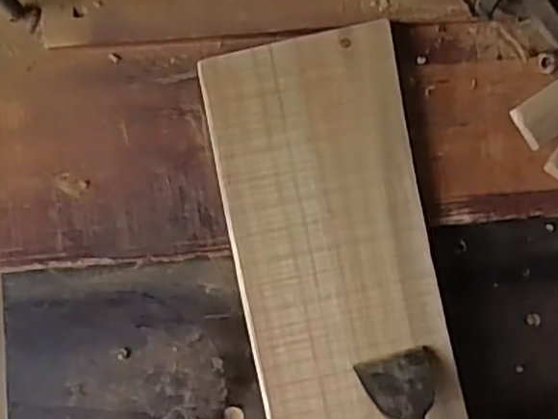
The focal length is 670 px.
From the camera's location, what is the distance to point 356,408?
48.3 centimetres

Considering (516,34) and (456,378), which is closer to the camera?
(456,378)

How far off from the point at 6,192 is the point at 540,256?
421 millimetres

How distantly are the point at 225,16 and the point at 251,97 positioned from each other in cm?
6.9

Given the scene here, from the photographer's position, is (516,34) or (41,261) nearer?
(41,261)

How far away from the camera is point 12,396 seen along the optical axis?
499 mm

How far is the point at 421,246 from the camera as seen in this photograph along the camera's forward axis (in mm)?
505

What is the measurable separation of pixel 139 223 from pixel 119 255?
0.028m

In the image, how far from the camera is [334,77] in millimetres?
518

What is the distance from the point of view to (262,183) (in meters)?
0.504

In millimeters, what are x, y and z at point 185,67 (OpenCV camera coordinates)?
(-73, -109, 530)

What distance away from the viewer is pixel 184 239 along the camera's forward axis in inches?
20.04

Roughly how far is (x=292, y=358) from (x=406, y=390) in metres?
0.085

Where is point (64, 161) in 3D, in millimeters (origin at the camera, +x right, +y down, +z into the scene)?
(-162, -36, 513)

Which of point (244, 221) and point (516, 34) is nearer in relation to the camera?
point (244, 221)

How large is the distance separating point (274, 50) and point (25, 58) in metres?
0.192

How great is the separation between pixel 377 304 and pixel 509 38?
0.799 feet

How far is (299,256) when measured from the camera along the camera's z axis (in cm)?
49.8

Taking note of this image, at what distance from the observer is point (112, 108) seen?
1.712ft

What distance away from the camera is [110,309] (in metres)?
0.515

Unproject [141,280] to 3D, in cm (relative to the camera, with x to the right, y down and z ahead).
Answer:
(-10.7, 5.5, 51.9)
